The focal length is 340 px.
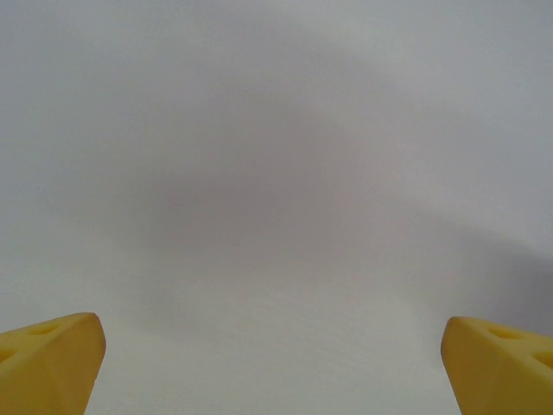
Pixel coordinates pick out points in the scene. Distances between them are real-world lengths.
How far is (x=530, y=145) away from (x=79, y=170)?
33.1 cm

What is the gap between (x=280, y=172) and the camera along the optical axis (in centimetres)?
20.8

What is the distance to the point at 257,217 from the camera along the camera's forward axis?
197 mm

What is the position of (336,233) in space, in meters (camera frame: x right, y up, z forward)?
(0.039, -0.016, 0.209)

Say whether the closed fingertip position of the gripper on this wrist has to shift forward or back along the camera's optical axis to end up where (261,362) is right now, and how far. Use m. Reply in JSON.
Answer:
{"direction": "forward", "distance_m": 0.086}

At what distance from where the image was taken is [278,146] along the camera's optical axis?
0.212 metres

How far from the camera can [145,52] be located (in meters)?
0.202

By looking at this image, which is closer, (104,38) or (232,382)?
(232,382)

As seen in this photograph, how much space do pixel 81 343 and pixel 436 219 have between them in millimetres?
221

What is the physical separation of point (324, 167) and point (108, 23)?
15.6cm

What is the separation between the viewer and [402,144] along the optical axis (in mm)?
240

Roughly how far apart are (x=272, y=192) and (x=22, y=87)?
14.6cm

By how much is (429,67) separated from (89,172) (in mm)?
255

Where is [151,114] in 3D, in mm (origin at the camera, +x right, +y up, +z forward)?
(-70, 53, 194)

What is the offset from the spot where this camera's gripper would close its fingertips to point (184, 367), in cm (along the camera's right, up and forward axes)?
(-4.6, -4.5, 7.6)

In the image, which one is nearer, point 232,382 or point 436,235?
point 232,382

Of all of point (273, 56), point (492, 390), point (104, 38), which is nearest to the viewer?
point (492, 390)

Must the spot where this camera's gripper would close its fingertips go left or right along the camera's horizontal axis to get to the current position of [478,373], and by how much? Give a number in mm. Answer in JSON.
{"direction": "right", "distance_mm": 47}

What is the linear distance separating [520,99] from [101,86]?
32.4cm

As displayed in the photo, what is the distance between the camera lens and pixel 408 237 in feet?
0.732

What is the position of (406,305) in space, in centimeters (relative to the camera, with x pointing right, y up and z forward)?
(8.3, -6.1, 21.1)

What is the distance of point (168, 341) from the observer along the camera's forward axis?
0.169 m

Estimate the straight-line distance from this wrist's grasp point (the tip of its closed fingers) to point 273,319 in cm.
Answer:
9.7

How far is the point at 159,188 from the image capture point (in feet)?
0.609

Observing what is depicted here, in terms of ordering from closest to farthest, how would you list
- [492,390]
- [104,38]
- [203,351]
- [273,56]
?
[492,390] → [203,351] → [104,38] → [273,56]

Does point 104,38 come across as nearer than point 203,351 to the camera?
No

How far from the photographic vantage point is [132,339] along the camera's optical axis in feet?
0.542
